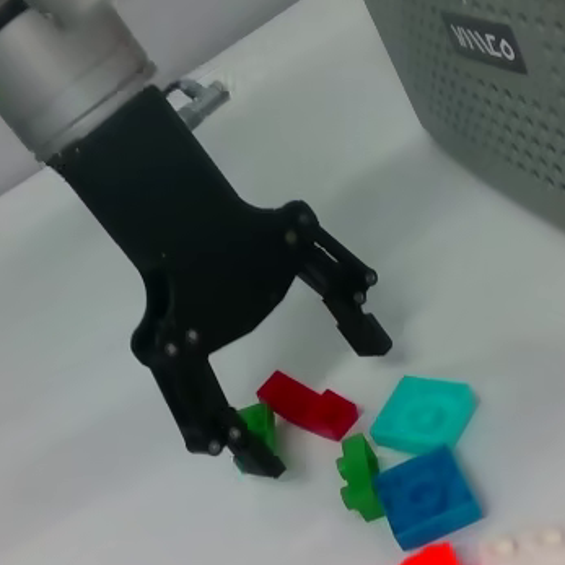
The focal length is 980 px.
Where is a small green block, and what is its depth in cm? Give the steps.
Position in the image: (357, 464)
Edges: (353, 436), (366, 520)
Apparent size = sqrt((366 - 353)**2 + (520 - 436)**2) = 85 px
True size ~ 3.3 cm
Depth = focal length * true size / apparent size = 980 * 3.3 / 85 = 38.0 cm
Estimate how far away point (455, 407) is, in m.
0.391
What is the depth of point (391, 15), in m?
0.475
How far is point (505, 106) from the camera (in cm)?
41.5
